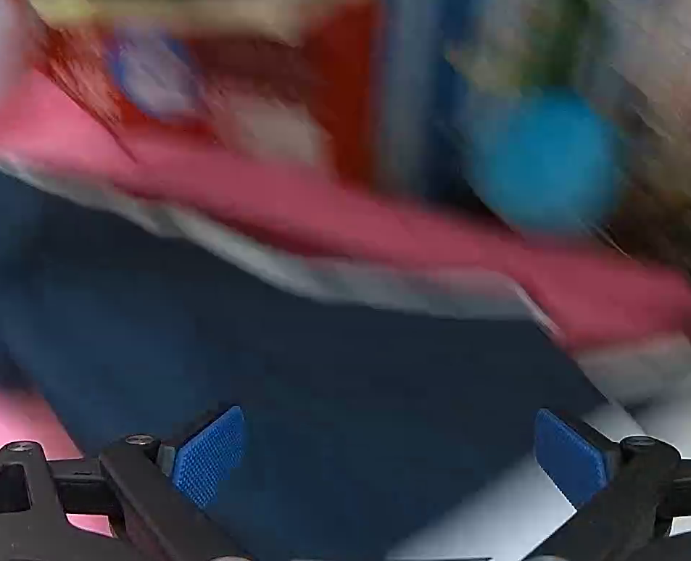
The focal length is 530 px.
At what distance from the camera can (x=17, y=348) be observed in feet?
0.974

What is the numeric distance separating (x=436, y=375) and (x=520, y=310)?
0.067 meters

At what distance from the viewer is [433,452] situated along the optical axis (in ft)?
0.819

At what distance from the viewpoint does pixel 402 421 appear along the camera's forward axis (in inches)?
10.30

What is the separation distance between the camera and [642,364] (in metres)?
0.269

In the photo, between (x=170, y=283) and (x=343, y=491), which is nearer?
(x=343, y=491)

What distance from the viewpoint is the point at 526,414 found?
257 mm

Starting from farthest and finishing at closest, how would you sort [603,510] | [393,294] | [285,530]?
[393,294]
[285,530]
[603,510]

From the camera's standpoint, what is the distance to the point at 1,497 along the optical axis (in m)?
0.070

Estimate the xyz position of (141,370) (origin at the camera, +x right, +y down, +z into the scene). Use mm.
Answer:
(-118, 52, 288)

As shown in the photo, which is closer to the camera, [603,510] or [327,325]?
[603,510]

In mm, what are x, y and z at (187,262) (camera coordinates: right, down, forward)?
(-104, -11, 339)

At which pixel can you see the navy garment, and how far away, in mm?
(307,364), 288 mm

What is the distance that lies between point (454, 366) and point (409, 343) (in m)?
0.028

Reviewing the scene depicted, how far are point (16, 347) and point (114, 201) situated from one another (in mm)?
139

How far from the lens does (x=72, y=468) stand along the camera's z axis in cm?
7.9

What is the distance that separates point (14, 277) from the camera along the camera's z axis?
0.334 metres

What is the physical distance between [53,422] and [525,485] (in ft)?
0.845
